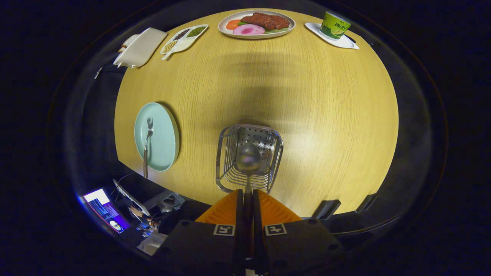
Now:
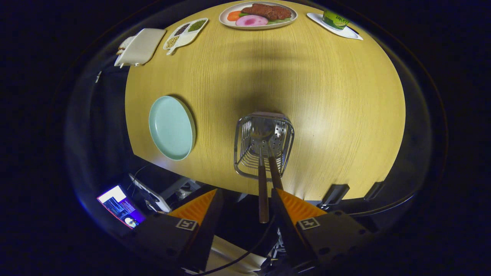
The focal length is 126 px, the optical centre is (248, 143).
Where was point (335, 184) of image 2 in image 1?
[326, 201]
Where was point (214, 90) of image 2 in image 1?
[202, 100]
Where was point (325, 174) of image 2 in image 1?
[315, 190]
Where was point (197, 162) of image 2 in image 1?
[180, 175]
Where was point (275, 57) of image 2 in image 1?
[267, 68]
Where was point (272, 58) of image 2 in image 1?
[264, 69]
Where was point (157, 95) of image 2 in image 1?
[146, 100]
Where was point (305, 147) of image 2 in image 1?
[294, 163]
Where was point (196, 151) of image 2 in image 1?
[179, 163]
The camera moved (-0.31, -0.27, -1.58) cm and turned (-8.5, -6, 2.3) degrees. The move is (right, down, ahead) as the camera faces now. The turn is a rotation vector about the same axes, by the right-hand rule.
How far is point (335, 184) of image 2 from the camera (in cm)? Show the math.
Match in image 1: (326, 201)
Lens distortion: too large to triangulate
Estimated depth ~ 25.5 cm
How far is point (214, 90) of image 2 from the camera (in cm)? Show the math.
Match in image 1: (202, 100)
Lens distortion: too large to triangulate
Estimated depth ~ 25.3 cm
